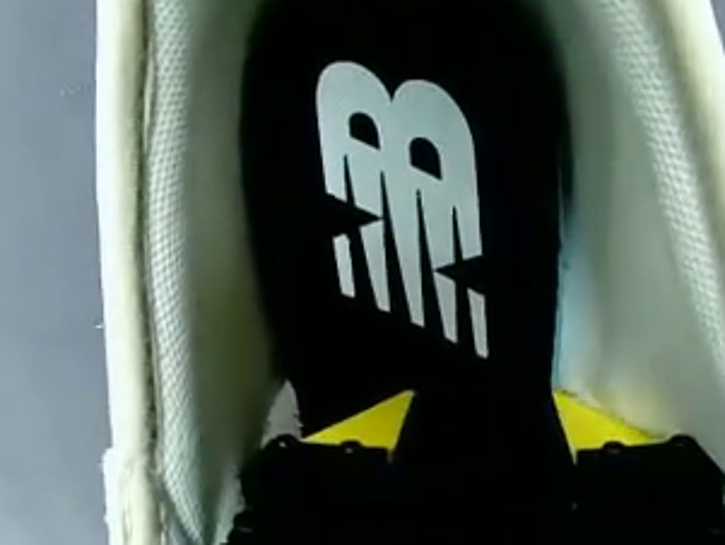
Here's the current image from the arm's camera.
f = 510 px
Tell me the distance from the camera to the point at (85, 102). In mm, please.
Depth: 144 mm.
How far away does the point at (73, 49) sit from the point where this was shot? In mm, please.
It's roughly 142 mm from the lens.
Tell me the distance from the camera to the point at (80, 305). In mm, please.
Maybe 157 mm.
